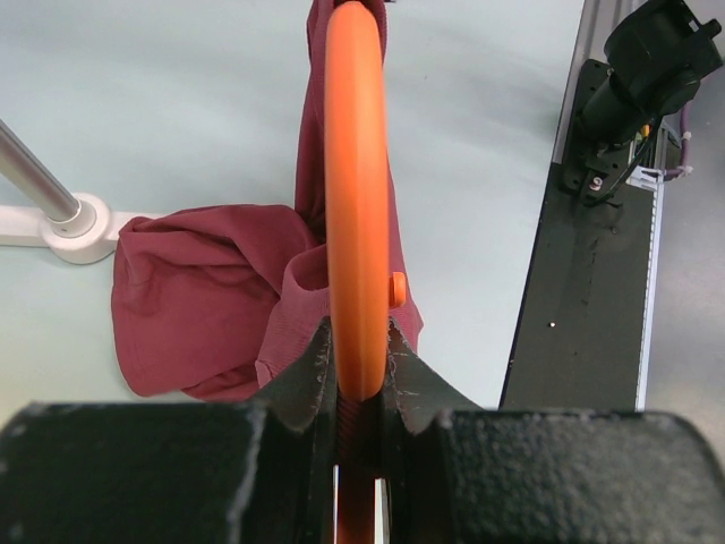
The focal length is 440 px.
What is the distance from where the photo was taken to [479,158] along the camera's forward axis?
18.93 inches

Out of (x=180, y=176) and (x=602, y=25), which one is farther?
(x=602, y=25)

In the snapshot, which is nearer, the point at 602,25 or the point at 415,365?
the point at 415,365

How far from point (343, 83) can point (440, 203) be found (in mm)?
393

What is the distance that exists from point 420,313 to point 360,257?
33.9cm

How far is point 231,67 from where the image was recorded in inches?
19.05

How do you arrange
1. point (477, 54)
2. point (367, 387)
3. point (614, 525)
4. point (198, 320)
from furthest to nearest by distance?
point (477, 54) → point (198, 320) → point (367, 387) → point (614, 525)

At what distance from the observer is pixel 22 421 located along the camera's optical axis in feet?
0.11

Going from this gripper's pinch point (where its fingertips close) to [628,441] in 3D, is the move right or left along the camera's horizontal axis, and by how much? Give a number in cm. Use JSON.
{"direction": "right", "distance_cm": 2.1}

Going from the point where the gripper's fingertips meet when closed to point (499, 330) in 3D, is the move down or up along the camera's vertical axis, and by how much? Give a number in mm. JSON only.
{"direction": "down", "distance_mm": 33}

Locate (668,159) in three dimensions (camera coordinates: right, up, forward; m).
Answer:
(0.351, 0.135, 0.508)

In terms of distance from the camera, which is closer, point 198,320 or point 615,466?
point 615,466

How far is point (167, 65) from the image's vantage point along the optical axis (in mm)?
475

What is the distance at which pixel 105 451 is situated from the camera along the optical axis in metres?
0.03

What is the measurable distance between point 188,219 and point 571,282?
360mm

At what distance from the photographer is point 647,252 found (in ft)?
1.51

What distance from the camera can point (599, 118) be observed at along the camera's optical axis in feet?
1.53

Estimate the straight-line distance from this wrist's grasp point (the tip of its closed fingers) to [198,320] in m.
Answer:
0.23

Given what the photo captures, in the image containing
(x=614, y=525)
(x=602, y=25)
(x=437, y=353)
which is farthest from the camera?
(x=602, y=25)

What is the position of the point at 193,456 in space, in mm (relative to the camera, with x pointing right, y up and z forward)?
(-13, -13, 32)

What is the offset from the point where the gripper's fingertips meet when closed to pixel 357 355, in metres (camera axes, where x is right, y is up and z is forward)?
(0.000, 0.003, -0.067)

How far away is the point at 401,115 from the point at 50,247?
1.185ft

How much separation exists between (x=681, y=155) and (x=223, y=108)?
0.52 metres

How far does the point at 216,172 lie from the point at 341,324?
0.40 meters

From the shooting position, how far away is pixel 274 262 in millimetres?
351

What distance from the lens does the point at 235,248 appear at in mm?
360

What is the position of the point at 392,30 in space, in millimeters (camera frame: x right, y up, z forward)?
(32, 299, 535)
